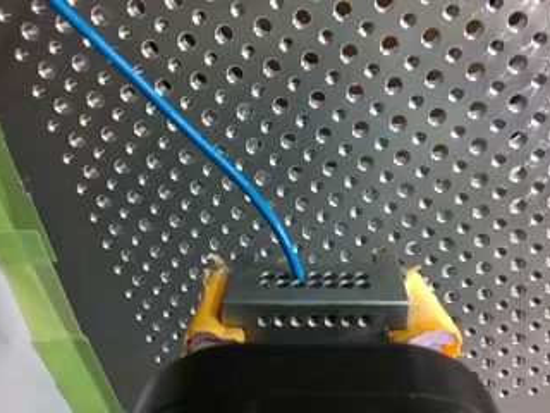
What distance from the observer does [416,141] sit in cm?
27.9

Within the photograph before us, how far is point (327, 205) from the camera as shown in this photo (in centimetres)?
30.4

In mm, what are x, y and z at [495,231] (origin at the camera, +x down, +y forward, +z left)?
(15, 296, -129)

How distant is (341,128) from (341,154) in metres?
0.015

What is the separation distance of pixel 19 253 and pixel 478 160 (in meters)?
0.295

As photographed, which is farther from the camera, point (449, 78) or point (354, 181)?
point (354, 181)

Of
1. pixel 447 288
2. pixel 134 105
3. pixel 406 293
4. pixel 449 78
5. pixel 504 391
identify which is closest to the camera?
pixel 406 293

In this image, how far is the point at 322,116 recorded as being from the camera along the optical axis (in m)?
0.278

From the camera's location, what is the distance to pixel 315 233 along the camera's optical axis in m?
0.316

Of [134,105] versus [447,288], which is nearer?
[134,105]

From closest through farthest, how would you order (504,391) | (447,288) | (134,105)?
(134,105) < (447,288) < (504,391)

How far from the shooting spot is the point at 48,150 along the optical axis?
31.2 cm

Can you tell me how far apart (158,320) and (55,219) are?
96mm

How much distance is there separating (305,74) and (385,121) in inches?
1.94

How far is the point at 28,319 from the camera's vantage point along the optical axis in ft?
1.256

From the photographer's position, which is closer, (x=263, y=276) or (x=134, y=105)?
(x=263, y=276)

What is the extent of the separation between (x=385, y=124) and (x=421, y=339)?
0.578 feet

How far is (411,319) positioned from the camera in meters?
0.121

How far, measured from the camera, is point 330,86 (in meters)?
0.270

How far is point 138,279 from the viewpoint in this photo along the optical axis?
35.3 cm

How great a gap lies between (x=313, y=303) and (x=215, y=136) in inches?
7.43

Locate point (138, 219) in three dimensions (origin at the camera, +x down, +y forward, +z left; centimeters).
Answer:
(0.8, 32.7, 8.4)

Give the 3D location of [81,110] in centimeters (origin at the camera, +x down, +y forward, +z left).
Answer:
(-5.3, 29.7, 10.7)
